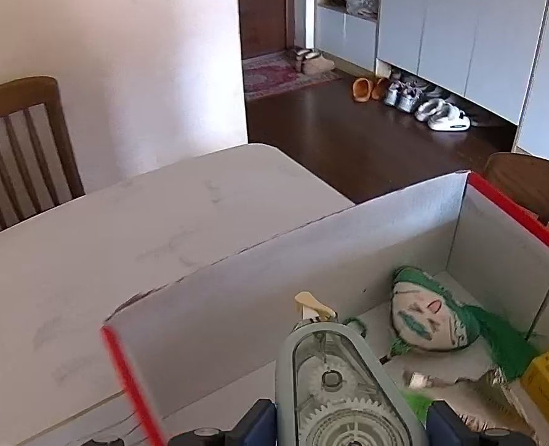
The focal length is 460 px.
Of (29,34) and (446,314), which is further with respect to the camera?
(29,34)

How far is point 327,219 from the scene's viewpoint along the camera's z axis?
305 millimetres

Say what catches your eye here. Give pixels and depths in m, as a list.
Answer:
- red-and-white box (295, 253): 0.306 m
- grey correction-tape dispenser (351, 432): 0.122 m
- yellow packet (548, 382): 0.270 m
- green-and-white mask (431, 315): 0.299 m

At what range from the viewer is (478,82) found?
6.510 feet

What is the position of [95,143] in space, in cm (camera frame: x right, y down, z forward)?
(-50.6, -23.7, 121.9)

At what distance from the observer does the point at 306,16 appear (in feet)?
9.798

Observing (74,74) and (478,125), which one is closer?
(74,74)

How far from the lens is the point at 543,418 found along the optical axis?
0.272 meters

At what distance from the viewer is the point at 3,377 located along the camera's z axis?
32.3 centimetres

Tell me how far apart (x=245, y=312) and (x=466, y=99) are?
2146 millimetres

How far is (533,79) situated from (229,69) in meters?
1.293

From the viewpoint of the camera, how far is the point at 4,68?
964 mm

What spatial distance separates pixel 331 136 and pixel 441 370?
2042 millimetres

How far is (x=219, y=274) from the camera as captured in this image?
28.1 cm

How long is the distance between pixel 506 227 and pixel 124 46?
3.633 feet

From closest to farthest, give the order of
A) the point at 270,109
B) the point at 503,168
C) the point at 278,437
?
the point at 278,437 < the point at 503,168 < the point at 270,109

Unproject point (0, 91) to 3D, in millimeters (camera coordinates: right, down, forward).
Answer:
(-657, -333, 924)

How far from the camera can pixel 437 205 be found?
13.39 inches
